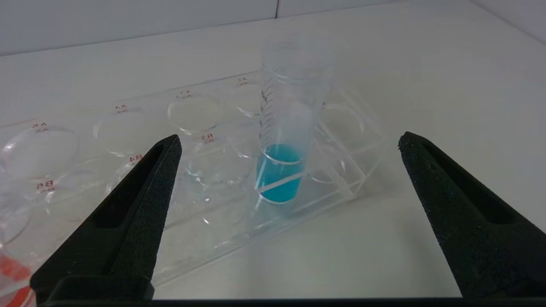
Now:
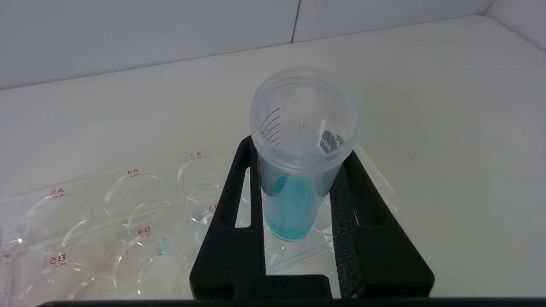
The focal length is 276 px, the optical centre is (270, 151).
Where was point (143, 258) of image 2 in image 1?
hidden
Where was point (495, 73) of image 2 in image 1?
[455, 44]
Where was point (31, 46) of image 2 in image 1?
out of view
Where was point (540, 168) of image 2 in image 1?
[499, 123]
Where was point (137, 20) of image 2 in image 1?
out of view
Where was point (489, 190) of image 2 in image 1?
[456, 143]
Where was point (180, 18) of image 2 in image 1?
out of view
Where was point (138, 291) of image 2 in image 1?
hidden
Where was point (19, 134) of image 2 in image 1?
out of view
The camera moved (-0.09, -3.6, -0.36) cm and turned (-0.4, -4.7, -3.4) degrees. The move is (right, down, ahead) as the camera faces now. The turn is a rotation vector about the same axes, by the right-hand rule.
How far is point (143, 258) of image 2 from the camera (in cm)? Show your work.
Same point in image 1: hidden, so can't triangulate
Estimated depth: about 19.0 cm
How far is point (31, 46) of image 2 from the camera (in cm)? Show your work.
Same point in image 1: out of view, so can't triangulate
Estimated depth: about 24.9 cm
